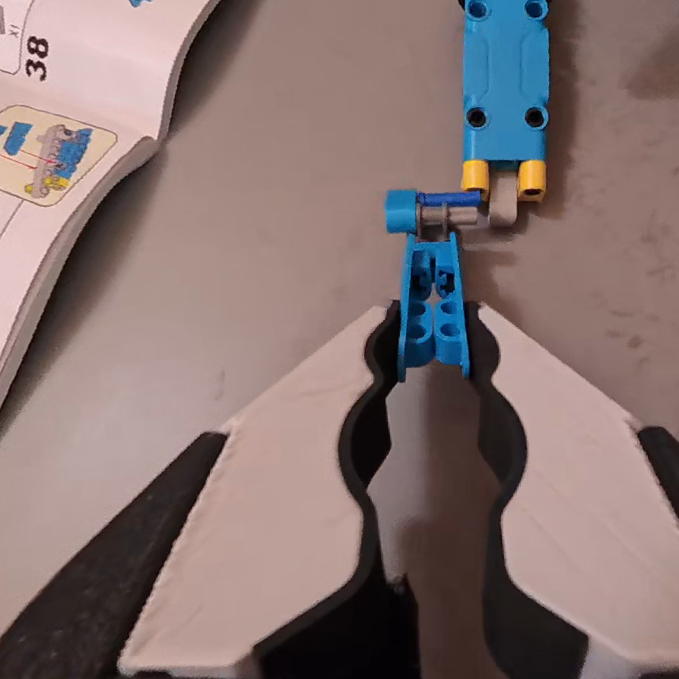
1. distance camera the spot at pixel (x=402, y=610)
15.1 centimeters.
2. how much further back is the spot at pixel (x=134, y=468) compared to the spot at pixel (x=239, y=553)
9.9 centimeters.
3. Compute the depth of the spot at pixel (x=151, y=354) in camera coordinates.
18.5 centimeters.
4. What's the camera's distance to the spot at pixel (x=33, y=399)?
18.7 centimeters.
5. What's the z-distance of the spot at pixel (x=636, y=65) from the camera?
18.7 centimeters.
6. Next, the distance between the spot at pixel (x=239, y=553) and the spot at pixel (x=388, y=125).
15.3 centimeters.
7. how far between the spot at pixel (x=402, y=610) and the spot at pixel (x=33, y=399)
11.7 centimeters.
